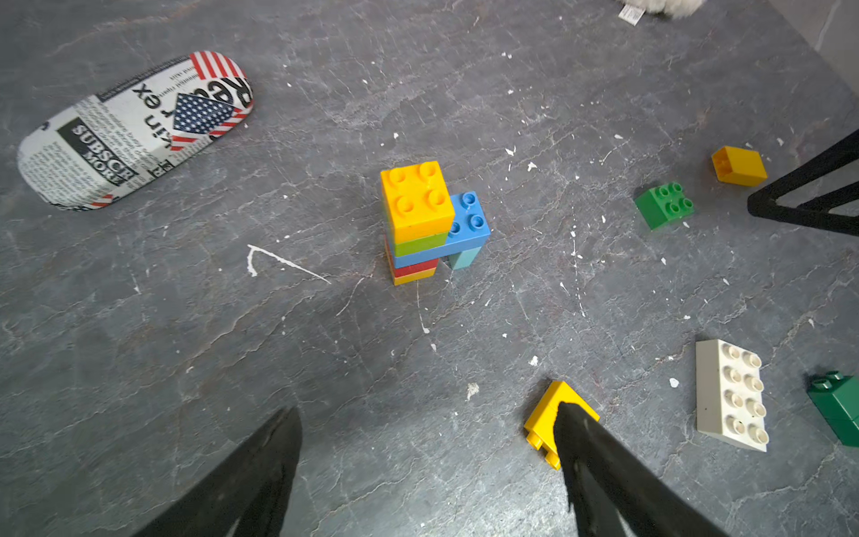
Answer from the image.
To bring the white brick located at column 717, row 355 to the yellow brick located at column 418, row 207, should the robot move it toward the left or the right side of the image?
Left

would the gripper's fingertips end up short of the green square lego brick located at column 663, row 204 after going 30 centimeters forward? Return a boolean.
False

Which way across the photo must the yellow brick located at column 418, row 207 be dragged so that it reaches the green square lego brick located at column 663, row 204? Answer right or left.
Right

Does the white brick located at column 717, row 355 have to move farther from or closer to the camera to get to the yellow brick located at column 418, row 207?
Closer

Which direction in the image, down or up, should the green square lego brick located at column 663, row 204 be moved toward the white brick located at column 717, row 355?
Down

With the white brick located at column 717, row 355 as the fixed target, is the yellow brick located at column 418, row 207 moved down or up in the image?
Down

